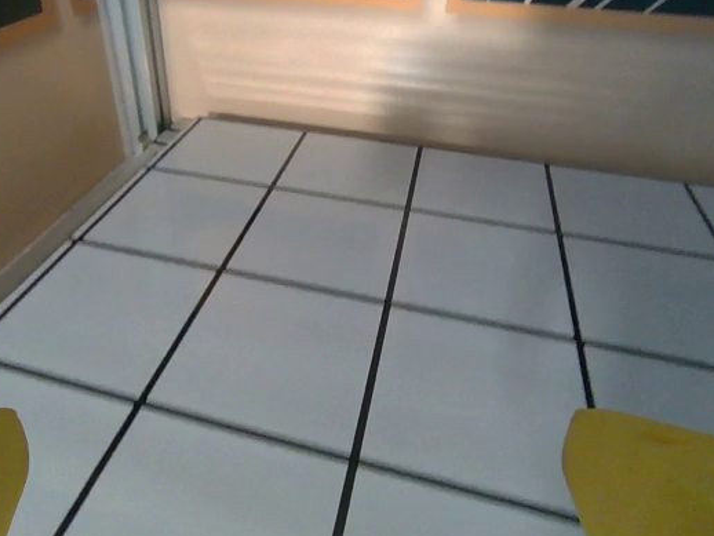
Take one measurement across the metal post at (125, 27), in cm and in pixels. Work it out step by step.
Physical size ~ 4.9 cm
Endpoints: (104, 30), (159, 24)
Size in the image = sqrt((159 - 104)**2 + (30 - 24)**2) = 55 px
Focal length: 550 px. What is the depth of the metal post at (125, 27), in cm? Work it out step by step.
Distance from the camera = focal length * physical size / size in the image = 550 * 4.9 / 55 = 49.0 cm
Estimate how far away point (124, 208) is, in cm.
38.1
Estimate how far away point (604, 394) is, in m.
0.253
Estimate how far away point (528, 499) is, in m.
0.212
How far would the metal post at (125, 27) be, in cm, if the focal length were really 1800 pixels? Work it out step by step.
Distance from the camera = focal length * physical size / size in the image = 1800 * 4.9 / 55 = 160.4 cm
